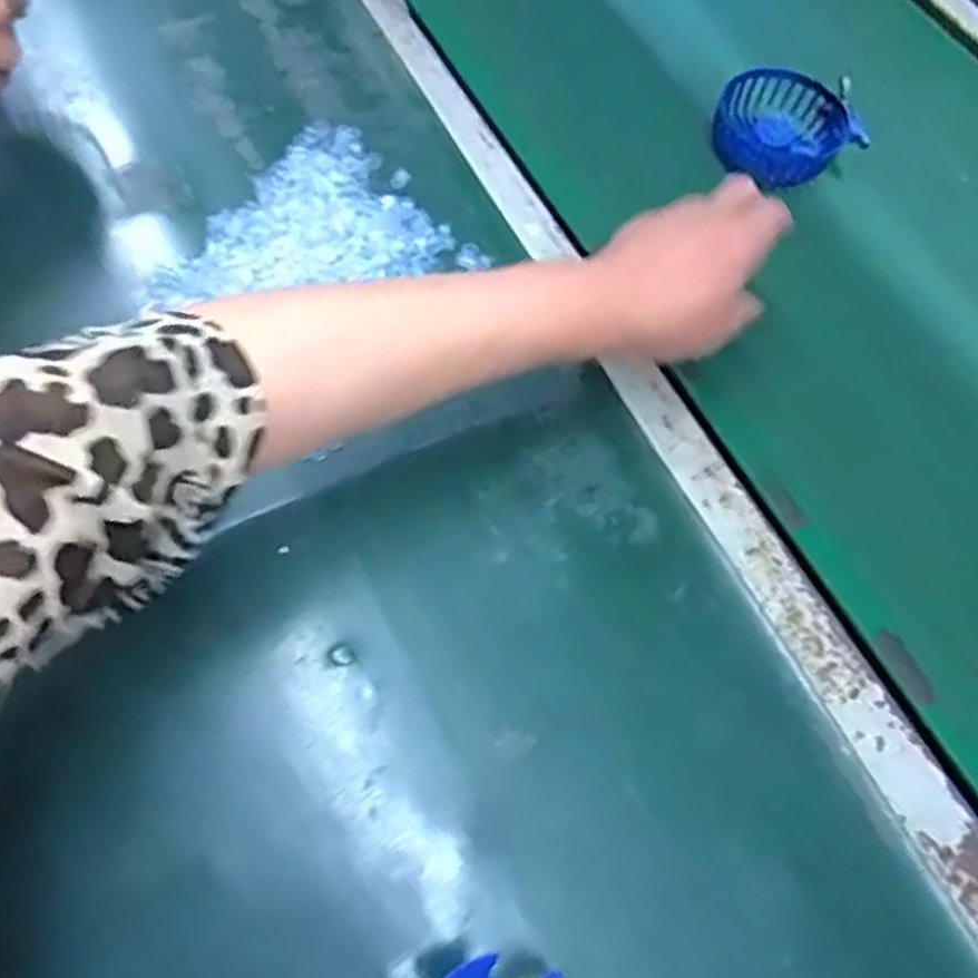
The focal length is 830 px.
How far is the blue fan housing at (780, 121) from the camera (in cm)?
58.2
